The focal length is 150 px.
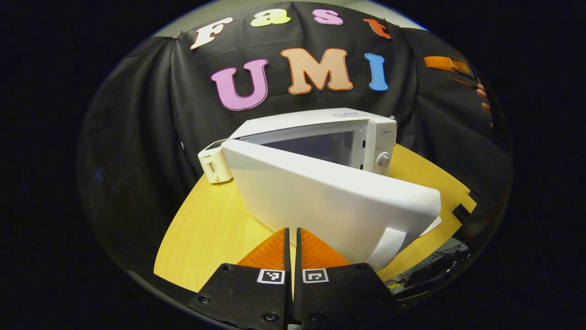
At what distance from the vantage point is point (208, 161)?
537 mm

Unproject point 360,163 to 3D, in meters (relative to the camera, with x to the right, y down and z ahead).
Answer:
(0.176, -0.015, 0.345)

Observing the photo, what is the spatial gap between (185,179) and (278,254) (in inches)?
36.02

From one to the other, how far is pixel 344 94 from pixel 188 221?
0.924 metres

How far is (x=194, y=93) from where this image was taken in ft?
1.825

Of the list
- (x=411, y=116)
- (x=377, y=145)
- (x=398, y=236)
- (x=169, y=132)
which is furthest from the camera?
(x=411, y=116)

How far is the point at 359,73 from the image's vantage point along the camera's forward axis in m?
0.561

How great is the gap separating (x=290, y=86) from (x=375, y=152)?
0.544 metres

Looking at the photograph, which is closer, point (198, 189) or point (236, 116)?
point (198, 189)

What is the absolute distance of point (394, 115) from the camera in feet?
2.314

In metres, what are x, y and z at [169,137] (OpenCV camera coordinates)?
(-0.692, -0.203, 0.588)

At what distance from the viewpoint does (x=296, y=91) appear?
617 millimetres

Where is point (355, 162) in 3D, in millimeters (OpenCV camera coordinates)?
(160, -20, 342)

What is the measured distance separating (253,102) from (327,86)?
37.8 cm

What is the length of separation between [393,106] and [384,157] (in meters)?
0.655

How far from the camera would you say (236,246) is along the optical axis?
28.9 cm

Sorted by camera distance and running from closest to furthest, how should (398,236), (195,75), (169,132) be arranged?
(398,236), (195,75), (169,132)

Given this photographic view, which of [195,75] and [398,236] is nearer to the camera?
[398,236]

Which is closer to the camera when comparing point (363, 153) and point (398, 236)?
point (398, 236)

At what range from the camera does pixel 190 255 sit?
0.804 ft

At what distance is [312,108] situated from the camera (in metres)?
0.673

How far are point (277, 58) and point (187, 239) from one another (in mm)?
899

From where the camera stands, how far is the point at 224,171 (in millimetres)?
579
